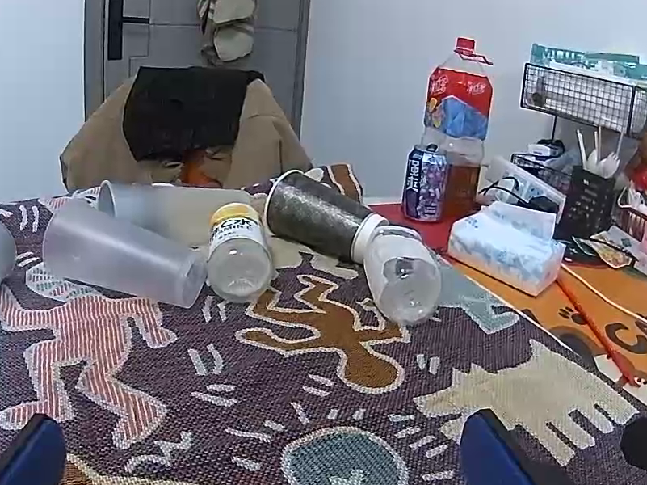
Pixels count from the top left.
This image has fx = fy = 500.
the frosted plastic cup at (88, 246) measured width:
6.9 centimeters
dist the soda can at (429, 169) to the frosted plastic cup at (88, 246):
50.5 centimeters
the soda can z distance from camera:
71.0 centimeters
